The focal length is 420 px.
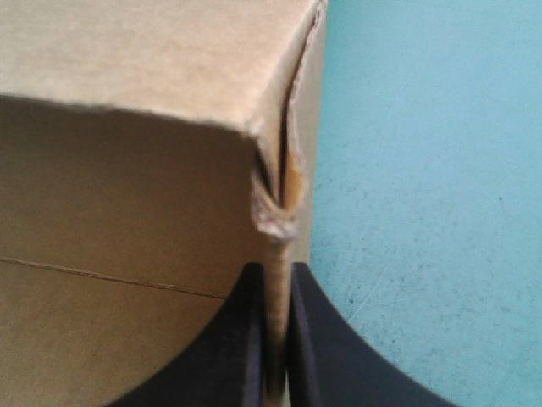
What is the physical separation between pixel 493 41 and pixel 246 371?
0.35 m

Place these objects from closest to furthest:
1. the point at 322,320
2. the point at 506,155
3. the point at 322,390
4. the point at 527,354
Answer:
the point at 322,390 < the point at 322,320 < the point at 527,354 < the point at 506,155

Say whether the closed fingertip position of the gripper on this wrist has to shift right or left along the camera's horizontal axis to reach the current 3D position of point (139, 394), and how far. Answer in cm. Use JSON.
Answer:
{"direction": "left", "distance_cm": 2.1}

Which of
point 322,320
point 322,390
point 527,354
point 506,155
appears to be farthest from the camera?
point 506,155

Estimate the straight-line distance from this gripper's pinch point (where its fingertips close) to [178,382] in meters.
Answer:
0.06

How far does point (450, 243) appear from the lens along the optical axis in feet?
0.87

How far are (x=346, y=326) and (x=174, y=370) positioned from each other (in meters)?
0.04

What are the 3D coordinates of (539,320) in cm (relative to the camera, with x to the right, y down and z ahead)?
(15.4, 7.8, 24.1)

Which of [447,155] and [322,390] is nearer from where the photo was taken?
[322,390]

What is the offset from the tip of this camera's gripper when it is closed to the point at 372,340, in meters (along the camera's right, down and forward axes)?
(0.058, 0.059, 0.123)

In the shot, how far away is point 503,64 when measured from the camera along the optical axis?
1.050ft

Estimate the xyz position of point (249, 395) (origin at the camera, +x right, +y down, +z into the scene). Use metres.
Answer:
(-0.003, 0.031, 0.061)

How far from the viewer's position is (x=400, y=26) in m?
0.35

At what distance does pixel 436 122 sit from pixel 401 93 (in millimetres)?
34

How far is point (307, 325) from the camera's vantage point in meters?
0.09

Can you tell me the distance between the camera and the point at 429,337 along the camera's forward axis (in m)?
0.24

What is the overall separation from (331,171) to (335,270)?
70 mm

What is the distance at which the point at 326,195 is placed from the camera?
287mm

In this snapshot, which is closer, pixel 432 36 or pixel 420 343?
pixel 420 343

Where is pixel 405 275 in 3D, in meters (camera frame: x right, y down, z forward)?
(0.083, 0.057, 0.259)

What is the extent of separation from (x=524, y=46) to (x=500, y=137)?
0.09 meters

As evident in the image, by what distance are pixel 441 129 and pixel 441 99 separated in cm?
2.6

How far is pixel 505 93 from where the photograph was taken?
30.9 centimetres

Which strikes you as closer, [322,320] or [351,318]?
[322,320]

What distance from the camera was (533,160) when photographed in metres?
0.28

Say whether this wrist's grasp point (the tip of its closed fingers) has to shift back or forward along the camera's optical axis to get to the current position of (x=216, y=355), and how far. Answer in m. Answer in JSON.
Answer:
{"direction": "back", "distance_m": 0.048}

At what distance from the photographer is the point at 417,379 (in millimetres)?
234
